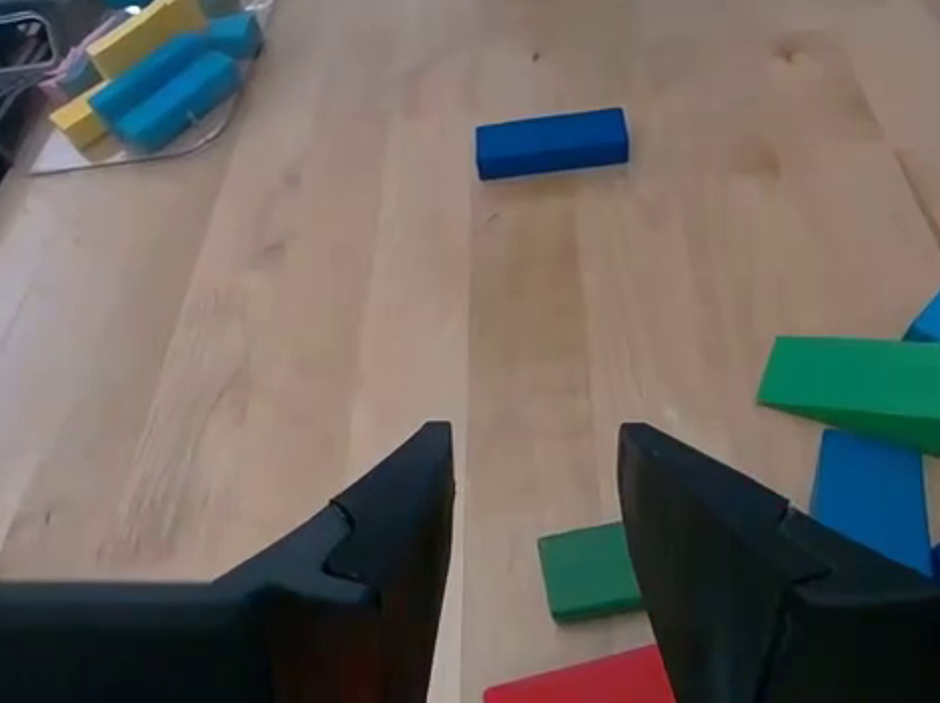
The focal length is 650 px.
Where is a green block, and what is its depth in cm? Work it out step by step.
Location: (896, 391)
Edge pixels: (870, 435), (875, 341)
Span in pixels = sqrt((875 - 870)^2 + (435 - 341)^2) = 94 px
Actual span: about 3.2 cm
Depth = focal length * actual span / span in pixels = 650 * 3.2 / 94 = 22.1 cm
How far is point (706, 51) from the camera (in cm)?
34.1
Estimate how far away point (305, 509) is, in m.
0.239
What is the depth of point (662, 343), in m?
0.250
